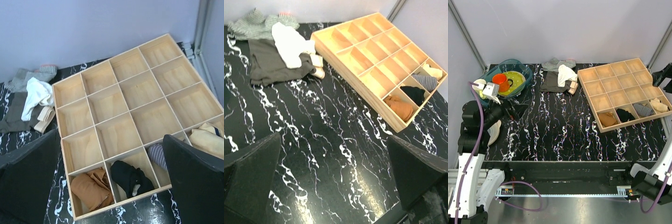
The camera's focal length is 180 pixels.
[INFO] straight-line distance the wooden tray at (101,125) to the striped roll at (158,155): 7 inches.
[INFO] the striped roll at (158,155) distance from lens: 18 inches.
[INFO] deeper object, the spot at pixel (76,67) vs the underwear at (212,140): The spot at pixel (76,67).
